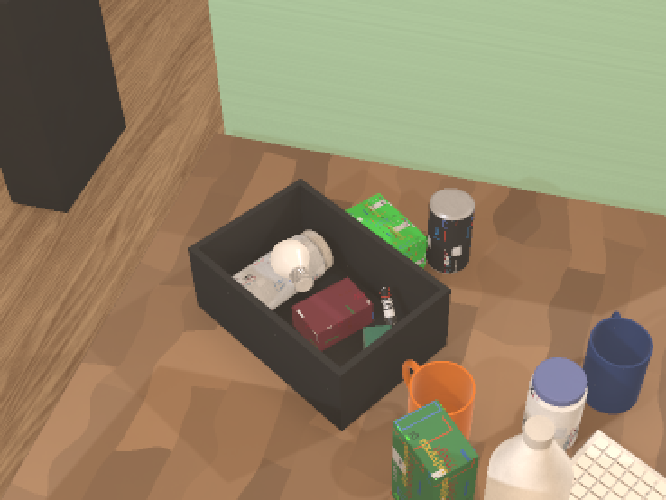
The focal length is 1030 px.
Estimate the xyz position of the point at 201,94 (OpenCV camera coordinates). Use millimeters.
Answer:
(-357, -426, 2896)

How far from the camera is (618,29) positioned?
58.11 inches

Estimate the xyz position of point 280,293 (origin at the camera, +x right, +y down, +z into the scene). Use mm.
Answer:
(-72, 60, 1475)

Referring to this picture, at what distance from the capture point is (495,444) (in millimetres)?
1349

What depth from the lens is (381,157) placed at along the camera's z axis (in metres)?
1.801

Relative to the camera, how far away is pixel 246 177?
1708mm

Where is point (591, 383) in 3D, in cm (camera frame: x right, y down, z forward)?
(34.2, 17.9, 135.4)

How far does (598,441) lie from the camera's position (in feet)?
4.348

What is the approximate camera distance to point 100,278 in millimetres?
2447

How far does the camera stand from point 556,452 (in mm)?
1021

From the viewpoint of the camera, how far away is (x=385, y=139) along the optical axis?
1.768 m

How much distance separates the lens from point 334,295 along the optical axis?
1.472 m
